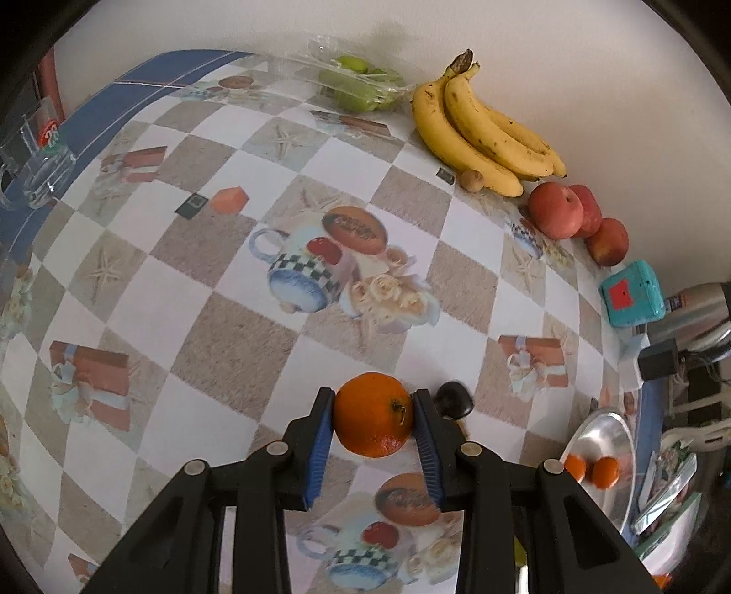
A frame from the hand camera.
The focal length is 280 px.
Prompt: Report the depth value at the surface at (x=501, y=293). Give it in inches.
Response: Approximately 9 in

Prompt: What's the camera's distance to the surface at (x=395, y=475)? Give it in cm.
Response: Approximately 16 cm

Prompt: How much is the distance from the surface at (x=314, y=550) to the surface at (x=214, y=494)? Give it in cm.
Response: Approximately 12 cm

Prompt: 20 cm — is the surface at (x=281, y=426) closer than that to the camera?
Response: Yes

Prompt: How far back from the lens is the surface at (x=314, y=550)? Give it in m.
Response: Approximately 0.13 m

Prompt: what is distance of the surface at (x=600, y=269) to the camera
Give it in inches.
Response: Approximately 13 in

